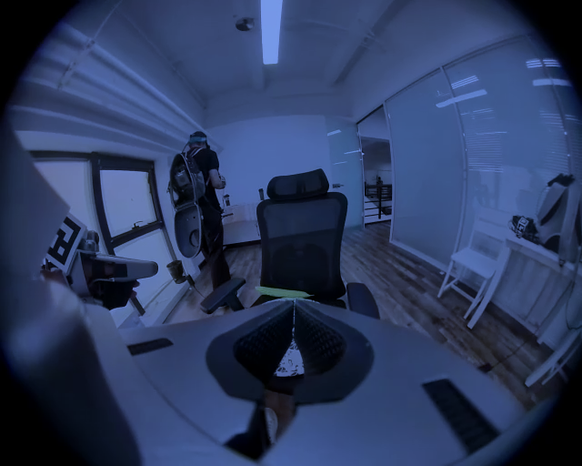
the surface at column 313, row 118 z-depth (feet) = 7.2
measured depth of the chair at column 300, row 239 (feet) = 2.4
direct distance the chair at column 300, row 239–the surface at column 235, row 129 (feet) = 8.7
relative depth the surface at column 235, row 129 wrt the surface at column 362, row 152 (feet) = -1.2
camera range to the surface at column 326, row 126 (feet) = 7.4
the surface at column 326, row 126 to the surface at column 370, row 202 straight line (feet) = 6.6
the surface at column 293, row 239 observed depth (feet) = 2.4
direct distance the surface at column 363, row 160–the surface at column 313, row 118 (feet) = 4.4
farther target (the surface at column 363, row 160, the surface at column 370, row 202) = surface at column 370, row 202
